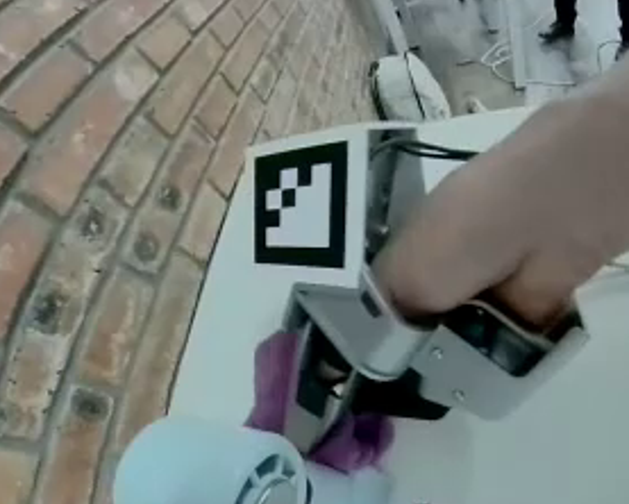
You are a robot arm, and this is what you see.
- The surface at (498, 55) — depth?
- 210.5 cm
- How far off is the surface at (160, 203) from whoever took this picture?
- 38.7 cm
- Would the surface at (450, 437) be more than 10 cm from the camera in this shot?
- yes
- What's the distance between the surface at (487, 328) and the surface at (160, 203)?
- 36.6 cm
